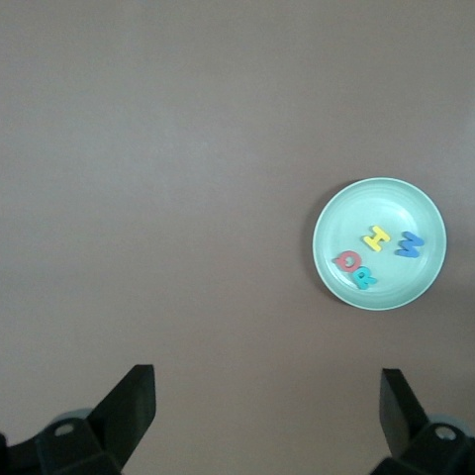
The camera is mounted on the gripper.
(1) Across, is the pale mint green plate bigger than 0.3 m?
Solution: no
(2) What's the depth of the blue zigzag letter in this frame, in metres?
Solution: 0.587
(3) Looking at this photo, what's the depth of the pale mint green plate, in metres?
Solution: 0.583
